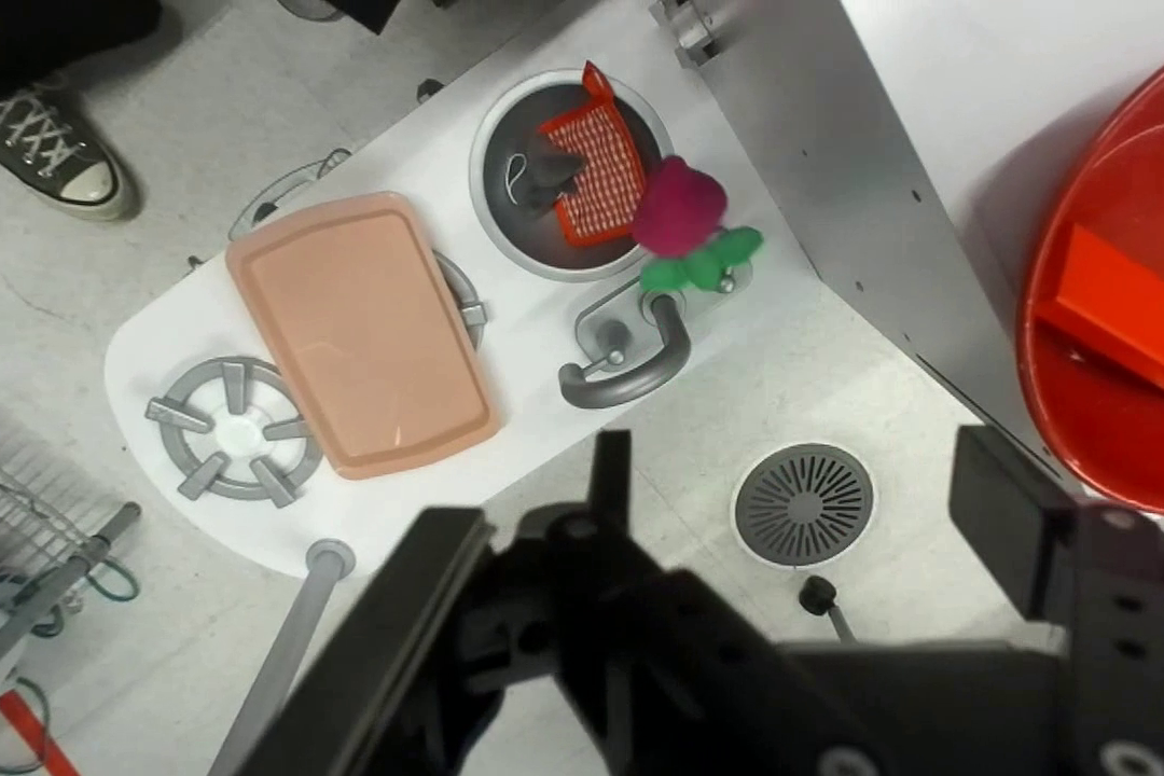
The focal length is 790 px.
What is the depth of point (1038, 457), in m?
0.34
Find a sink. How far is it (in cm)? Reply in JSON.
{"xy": [481, 178], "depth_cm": 62.3}
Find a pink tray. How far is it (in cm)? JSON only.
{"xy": [374, 335], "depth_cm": 63.6}
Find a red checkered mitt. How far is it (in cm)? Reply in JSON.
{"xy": [597, 172], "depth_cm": 64.2}
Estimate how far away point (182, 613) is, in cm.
126.2
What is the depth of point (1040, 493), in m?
0.13
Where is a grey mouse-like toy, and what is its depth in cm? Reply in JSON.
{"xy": [541, 172], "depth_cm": 64.5}
